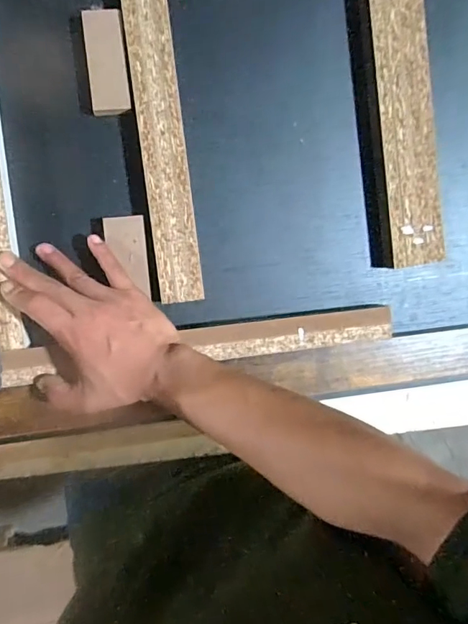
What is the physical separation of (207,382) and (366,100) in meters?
0.29

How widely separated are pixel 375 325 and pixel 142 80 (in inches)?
11.71

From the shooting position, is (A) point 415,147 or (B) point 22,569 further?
(B) point 22,569

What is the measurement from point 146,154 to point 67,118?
0.248 ft

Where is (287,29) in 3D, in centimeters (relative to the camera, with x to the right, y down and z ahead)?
(4.7, -25.3, 40.1)

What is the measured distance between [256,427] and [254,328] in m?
0.12

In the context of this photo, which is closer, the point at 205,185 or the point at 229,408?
the point at 229,408

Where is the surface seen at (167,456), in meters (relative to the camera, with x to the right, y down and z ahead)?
(-0.066, 0.141, 0.455)

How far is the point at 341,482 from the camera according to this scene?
0.957 feet

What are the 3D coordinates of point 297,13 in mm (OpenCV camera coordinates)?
(56, -266, 400)

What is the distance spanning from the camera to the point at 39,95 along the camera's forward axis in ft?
1.21

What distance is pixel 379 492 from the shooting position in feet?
0.91

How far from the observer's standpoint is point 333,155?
425 mm

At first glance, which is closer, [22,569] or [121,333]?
[121,333]

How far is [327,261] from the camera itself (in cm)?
43.8

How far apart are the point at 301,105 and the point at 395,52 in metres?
0.09

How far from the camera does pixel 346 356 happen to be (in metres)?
0.44

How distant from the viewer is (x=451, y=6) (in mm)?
438

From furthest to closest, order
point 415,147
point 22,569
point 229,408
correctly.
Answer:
point 22,569 > point 415,147 > point 229,408

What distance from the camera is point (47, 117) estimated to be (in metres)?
0.37

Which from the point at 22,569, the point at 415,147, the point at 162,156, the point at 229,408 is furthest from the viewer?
the point at 22,569

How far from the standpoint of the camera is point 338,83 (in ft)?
1.38

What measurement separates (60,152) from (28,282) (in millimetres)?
116
